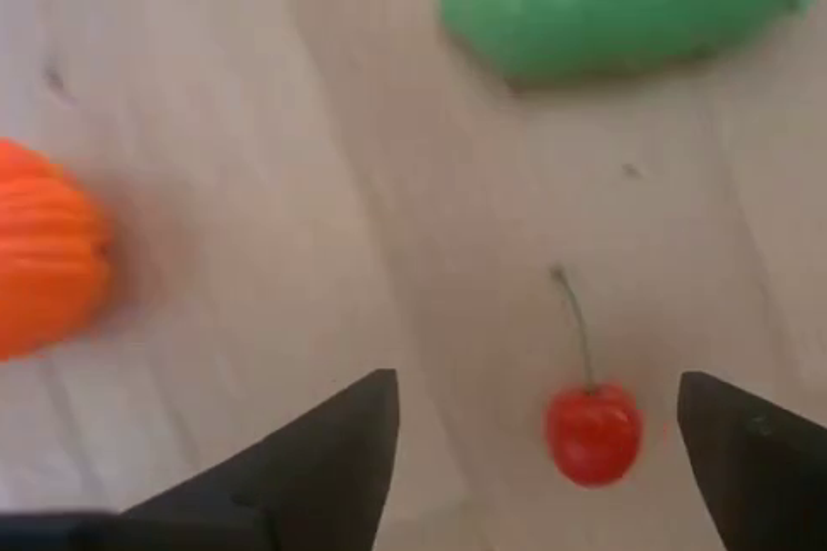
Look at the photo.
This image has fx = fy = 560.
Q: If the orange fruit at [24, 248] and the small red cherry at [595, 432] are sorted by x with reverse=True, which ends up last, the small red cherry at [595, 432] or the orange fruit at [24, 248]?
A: the orange fruit
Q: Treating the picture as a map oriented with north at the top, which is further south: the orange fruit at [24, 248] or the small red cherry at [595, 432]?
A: the small red cherry
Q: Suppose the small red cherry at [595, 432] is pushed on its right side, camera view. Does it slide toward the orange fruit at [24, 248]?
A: yes
